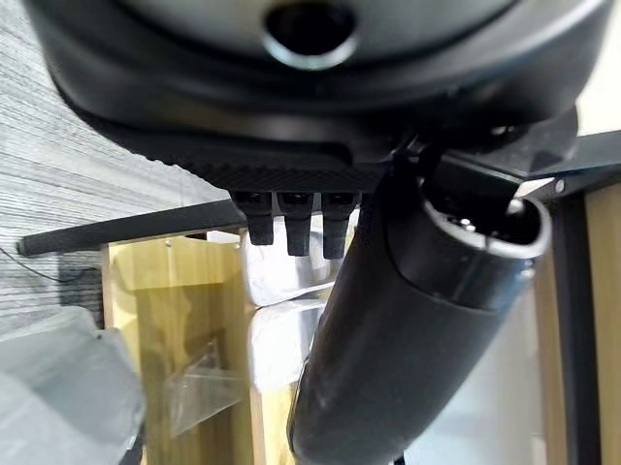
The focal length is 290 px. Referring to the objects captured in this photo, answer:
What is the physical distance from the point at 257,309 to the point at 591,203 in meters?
0.320

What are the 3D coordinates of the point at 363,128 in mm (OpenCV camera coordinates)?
(6, -20, 50)

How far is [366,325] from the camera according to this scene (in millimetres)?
67

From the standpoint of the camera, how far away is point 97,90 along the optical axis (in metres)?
0.043

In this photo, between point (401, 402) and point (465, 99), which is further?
point (401, 402)

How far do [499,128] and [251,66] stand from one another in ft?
0.140

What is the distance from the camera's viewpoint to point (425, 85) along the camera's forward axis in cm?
4.3

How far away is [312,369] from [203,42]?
0.080 metres

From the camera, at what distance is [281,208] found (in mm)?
144

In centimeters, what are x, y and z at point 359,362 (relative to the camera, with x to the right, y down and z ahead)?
(0.8, 2.9, 7.1)

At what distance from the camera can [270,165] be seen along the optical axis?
0.201 ft

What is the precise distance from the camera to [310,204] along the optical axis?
14.5 cm

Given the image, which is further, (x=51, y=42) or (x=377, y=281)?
(x=377, y=281)

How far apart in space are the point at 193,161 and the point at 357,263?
0.132 ft

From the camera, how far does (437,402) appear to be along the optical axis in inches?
2.83

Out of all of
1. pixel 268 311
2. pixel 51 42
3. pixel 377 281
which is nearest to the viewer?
pixel 51 42

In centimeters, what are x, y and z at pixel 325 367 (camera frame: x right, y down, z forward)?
(0.0, 3.4, 7.9)

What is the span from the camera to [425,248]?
0.178 feet

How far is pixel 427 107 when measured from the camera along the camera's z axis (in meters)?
0.046

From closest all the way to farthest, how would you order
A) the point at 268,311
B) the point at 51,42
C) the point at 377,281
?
the point at 51,42 → the point at 377,281 → the point at 268,311

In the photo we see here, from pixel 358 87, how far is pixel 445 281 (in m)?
0.037
